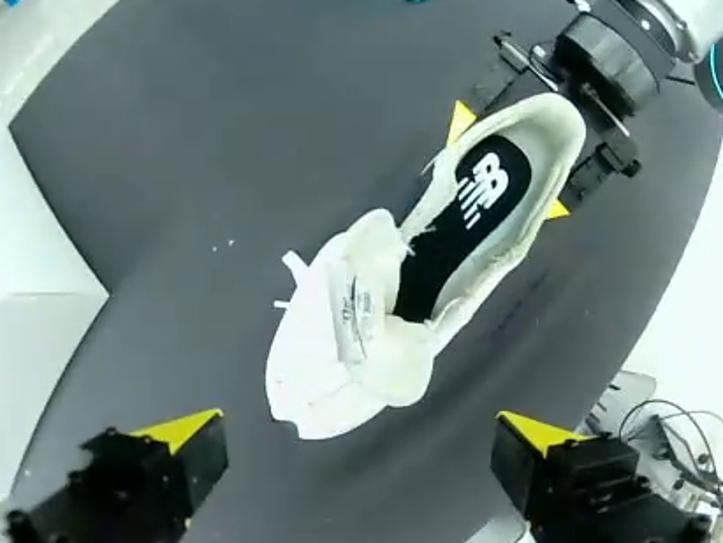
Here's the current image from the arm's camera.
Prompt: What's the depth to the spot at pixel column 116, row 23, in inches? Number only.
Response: 11

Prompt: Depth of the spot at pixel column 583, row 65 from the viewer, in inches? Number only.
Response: 7

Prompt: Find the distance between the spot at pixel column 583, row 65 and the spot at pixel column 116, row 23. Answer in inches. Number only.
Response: 18

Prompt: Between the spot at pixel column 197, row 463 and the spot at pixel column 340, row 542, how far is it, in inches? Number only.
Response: 11

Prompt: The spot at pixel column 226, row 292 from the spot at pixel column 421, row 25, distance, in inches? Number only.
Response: 12

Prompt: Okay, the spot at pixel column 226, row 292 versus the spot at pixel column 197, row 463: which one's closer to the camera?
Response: spot at pixel column 197, row 463

